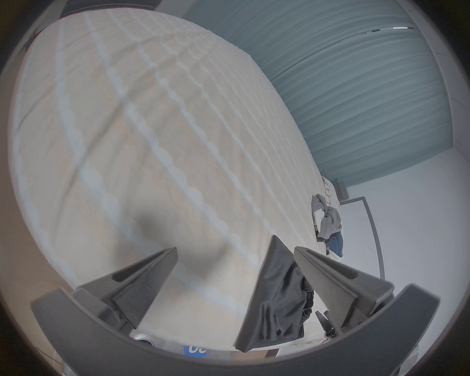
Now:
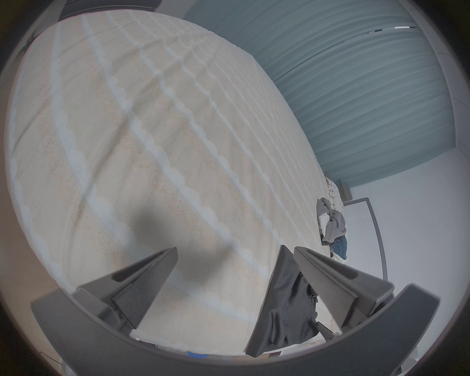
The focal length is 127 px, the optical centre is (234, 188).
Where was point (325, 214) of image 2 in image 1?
[320, 210]
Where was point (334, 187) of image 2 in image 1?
[330, 186]
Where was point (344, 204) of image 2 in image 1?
[341, 203]
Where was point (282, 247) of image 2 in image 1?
[273, 237]
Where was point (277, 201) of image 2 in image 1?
[269, 191]
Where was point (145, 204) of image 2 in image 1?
[132, 178]
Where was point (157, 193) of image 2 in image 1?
[144, 169]
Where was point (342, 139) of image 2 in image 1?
[338, 138]
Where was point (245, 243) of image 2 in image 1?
[232, 228]
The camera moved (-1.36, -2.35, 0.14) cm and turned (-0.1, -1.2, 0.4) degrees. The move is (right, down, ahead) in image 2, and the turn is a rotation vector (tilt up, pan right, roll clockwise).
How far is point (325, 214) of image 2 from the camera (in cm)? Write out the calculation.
Same point in image 1: (320, 210)
Lens distortion: too large to triangulate
Depth by eye ≈ 52.4 cm
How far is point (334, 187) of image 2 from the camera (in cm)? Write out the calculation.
Same point in image 1: (330, 186)
Lens distortion: too large to triangulate
Depth by eye ≈ 115.3 cm
